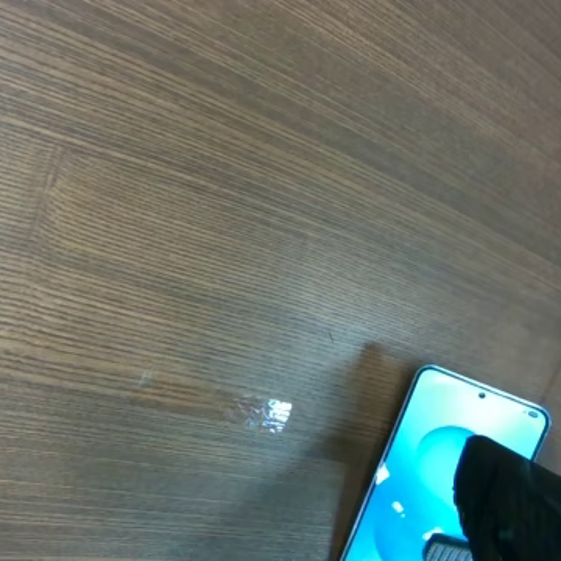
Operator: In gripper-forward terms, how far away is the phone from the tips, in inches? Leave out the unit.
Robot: 6.7
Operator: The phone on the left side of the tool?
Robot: no
